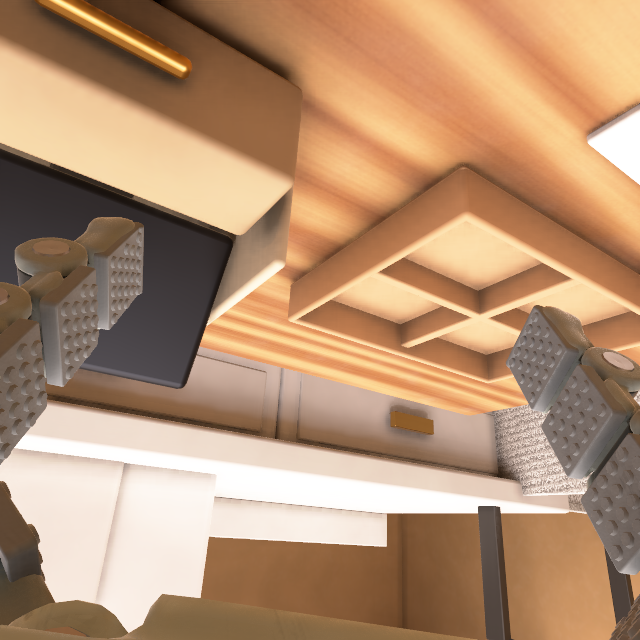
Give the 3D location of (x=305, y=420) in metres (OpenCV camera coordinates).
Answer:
(-0.033, 0.232, 1.141)

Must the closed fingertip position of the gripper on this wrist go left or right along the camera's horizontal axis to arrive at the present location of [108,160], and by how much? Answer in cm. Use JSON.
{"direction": "left", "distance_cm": 8.5}

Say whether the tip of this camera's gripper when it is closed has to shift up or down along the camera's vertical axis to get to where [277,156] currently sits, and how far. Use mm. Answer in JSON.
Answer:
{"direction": "up", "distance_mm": 57}

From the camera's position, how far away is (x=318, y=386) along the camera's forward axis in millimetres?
1191

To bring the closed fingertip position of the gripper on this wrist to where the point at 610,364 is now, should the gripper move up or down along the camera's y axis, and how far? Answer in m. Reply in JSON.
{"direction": "down", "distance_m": 0.018}

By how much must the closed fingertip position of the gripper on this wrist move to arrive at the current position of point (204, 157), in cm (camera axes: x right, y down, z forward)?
(-4.8, -5.3, 3.3)

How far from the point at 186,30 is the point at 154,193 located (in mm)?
62

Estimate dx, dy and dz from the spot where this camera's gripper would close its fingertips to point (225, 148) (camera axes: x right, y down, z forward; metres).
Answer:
(-0.040, -0.056, 0.031)

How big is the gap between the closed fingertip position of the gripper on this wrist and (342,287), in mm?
183

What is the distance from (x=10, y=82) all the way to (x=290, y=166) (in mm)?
96

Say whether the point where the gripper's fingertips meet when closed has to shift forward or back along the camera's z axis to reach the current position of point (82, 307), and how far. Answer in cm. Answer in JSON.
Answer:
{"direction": "back", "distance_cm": 3.9}

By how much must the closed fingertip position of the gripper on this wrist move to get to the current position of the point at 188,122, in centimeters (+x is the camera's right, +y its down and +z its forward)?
(-5.1, -6.3, 2.5)

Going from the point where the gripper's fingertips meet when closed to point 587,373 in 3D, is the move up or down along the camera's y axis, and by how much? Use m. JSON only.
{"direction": "down", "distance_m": 0.020}

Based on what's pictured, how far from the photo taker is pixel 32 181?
22.2 cm

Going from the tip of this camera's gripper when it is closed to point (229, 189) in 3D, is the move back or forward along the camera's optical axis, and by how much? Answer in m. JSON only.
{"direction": "forward", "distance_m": 0.050}

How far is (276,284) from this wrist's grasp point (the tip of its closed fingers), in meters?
0.26

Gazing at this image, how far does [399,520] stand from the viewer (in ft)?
10.30

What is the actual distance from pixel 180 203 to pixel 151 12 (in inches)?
2.73

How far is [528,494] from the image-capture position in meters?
1.36

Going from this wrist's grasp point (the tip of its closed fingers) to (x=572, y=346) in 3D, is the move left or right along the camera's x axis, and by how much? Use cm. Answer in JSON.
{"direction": "right", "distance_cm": 6.1}
